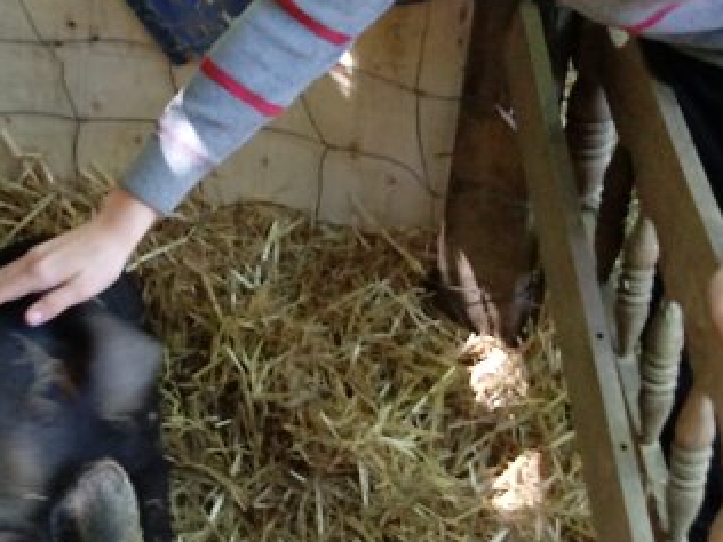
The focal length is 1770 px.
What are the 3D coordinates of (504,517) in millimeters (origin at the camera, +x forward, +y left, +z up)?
(3558, -273, -479)

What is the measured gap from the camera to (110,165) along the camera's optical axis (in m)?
4.13

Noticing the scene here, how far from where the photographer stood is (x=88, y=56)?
3.94 metres

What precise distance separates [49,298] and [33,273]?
0.05 metres

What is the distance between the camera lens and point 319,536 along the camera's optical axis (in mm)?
3480

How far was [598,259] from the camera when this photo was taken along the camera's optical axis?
3.30 m

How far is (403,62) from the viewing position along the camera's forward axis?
3.85 metres

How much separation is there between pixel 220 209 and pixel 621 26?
1.52 metres

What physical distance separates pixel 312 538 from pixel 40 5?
1.32m

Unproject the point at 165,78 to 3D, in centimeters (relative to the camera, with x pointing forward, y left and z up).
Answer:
(396, 44, 43)

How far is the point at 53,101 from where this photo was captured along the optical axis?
13.3ft

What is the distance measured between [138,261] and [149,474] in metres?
0.77

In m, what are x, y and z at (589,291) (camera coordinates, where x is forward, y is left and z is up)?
(2.95, -0.37, -0.03)

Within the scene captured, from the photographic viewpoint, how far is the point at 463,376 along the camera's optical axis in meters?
3.85

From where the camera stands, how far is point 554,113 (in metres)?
3.16

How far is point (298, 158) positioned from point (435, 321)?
0.49 metres

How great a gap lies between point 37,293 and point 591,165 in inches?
39.5

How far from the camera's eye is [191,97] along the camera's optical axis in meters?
2.71
